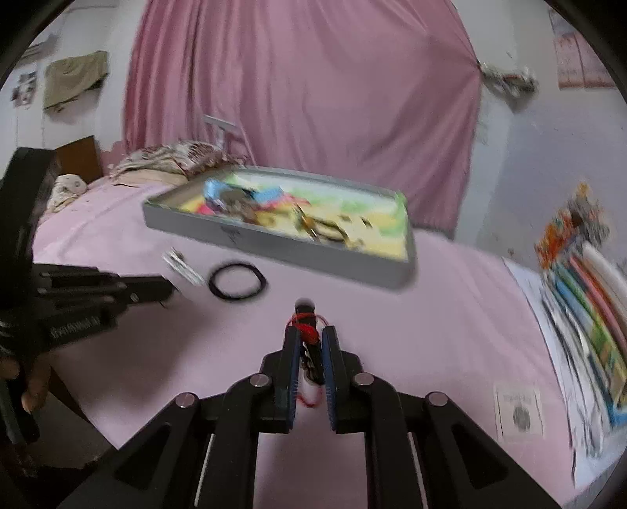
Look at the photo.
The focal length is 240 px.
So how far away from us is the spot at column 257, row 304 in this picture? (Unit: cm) Estimated at 19.8 cm.
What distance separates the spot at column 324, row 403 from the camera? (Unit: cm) Around 13.3 cm.
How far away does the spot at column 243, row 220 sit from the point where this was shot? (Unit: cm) The camera is 27.4 cm from the spot at column 243, row 220.
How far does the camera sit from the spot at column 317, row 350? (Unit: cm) That's 13.0 cm.
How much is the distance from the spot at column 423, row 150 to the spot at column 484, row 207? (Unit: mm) Somewhere around 486 mm.
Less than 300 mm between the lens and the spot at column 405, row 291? yes
